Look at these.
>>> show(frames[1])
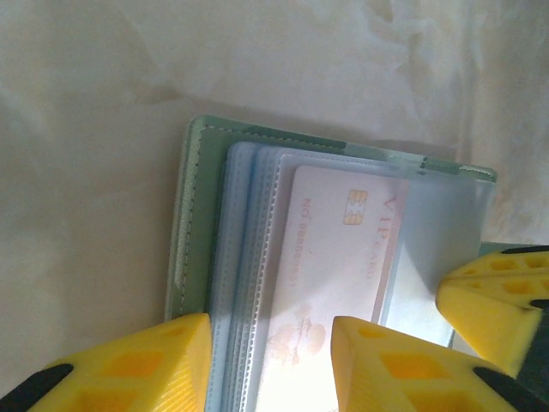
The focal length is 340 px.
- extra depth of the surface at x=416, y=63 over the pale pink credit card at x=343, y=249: 2 centimetres
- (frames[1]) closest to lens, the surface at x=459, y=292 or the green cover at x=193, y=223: The green cover at x=193, y=223
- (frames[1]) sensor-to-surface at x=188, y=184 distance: 9 centimetres
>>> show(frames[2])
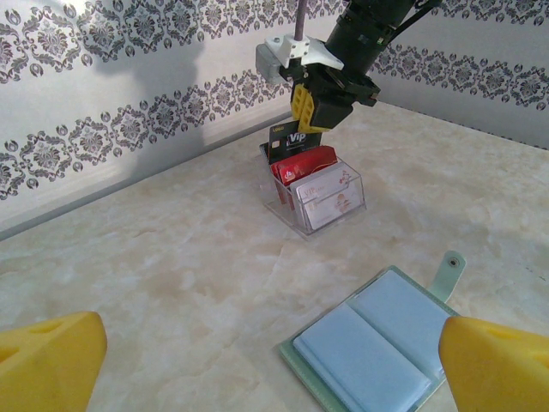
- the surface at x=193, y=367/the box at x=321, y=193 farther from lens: The box at x=321, y=193
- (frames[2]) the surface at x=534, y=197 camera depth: 47 centimetres
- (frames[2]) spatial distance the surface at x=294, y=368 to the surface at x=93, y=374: 22 centimetres
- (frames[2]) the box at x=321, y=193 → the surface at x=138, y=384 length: 28 centimetres
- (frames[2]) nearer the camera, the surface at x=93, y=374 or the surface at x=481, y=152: The surface at x=93, y=374
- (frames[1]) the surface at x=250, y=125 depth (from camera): 10 centimetres
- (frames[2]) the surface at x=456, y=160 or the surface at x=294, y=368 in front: The surface at x=294, y=368
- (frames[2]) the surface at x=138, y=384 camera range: 28 centimetres
